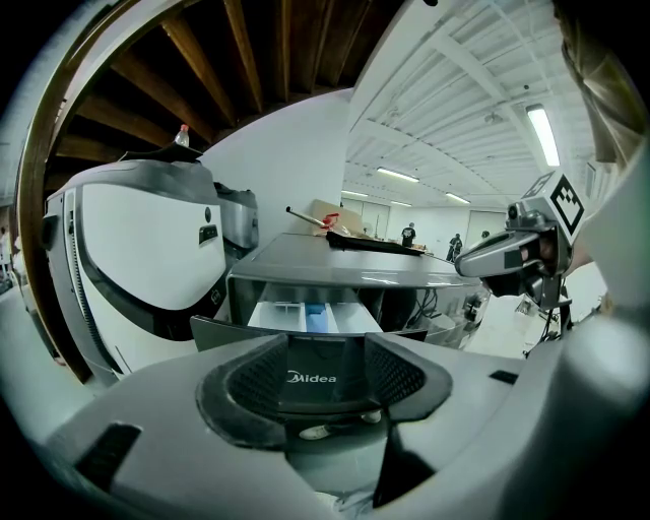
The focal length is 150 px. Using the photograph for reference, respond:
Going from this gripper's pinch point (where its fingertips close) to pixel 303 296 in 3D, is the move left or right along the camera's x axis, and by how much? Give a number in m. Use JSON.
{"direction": "left", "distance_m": 0.038}

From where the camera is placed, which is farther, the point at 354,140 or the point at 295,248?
the point at 354,140

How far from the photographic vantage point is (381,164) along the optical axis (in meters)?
3.05

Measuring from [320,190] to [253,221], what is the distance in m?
0.79

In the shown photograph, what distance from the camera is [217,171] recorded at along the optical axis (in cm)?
116.4

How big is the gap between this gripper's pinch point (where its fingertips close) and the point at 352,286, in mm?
89

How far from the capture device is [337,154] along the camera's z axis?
1.44 meters

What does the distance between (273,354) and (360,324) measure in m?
0.14

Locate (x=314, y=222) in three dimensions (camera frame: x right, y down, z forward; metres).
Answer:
(-0.073, -0.250, 1.003)

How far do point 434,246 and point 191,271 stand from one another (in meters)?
5.96

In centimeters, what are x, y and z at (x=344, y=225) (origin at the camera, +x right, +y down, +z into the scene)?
(19.0, -33.6, 146.6)

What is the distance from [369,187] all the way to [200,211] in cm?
473.6

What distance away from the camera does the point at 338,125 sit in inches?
51.91

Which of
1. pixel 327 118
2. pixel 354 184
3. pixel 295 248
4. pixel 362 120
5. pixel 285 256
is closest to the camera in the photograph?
pixel 285 256

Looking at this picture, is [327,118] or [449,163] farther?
[449,163]

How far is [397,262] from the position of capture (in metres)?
0.34

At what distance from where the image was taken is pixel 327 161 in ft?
4.71

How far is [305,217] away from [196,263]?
67.9 cm

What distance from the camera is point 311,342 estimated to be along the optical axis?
3.95 inches

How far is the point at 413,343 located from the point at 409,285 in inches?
6.09

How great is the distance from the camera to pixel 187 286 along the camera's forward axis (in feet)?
1.11

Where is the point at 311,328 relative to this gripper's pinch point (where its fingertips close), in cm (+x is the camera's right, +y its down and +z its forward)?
(-2.5, 3.1, 7.1)

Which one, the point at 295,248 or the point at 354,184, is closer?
the point at 295,248

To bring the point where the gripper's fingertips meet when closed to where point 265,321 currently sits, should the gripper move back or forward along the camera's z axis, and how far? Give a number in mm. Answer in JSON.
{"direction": "forward", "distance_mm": 67}

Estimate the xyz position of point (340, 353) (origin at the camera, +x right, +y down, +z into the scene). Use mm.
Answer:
(11, 68, 101)

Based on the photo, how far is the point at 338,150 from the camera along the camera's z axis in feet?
4.68

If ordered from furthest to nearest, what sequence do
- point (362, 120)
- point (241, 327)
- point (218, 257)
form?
1. point (362, 120)
2. point (218, 257)
3. point (241, 327)
